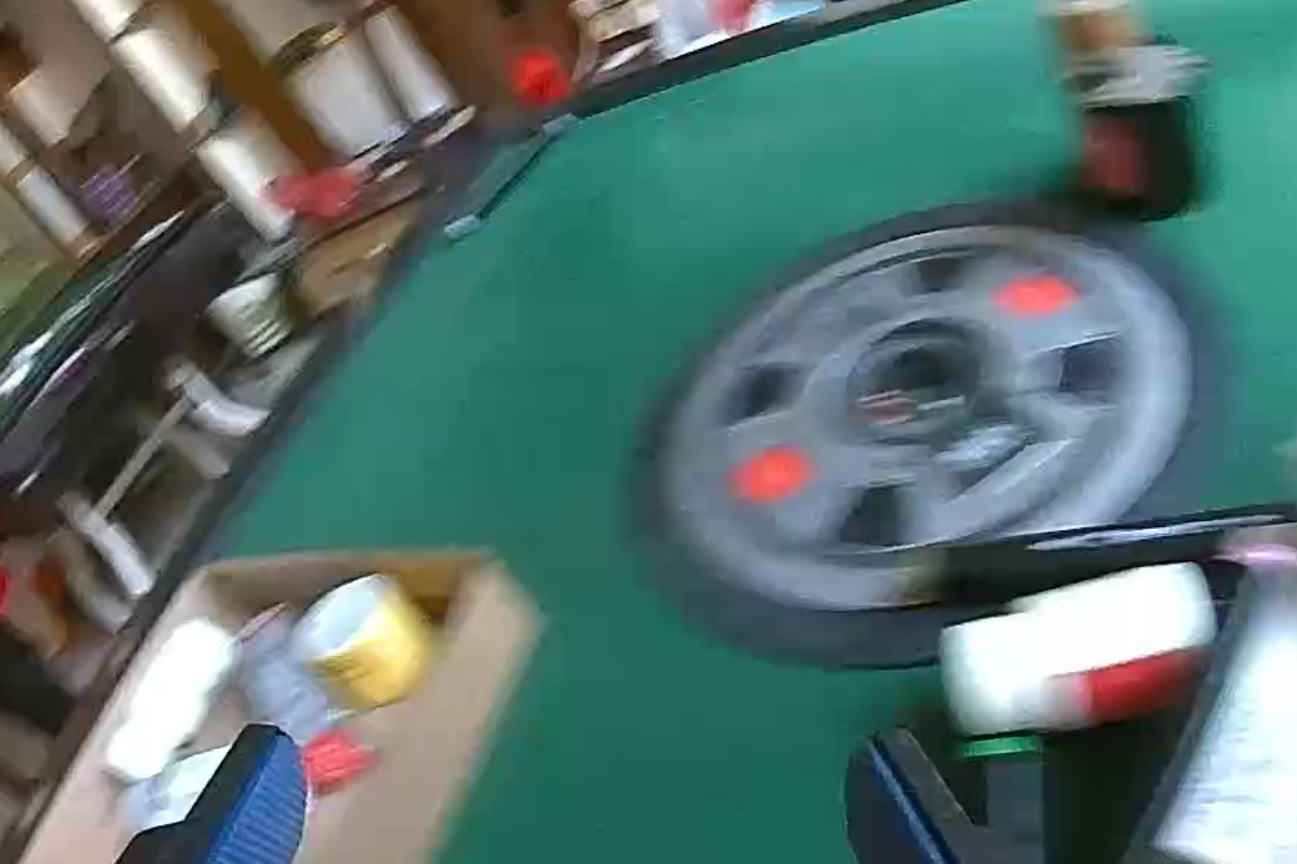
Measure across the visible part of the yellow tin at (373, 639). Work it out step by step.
True size ≈ 4.8 cm
Edge pixels: (318, 681), (419, 606)
Size in the image = √((419 − 318)² + (681 − 606)²) = 126 px
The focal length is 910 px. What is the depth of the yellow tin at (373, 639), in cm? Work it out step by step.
Distance = focal length × true size ÷ size in the image = 910 × 4.8 ÷ 126 = 34.7 cm
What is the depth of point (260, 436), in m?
0.59
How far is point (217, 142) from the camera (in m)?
2.87
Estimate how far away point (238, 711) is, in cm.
38.8
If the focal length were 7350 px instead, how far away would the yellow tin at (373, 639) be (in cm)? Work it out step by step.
Distance = focal length × true size ÷ size in the image = 7350 × 4.8 ÷ 126 = 280.0 cm
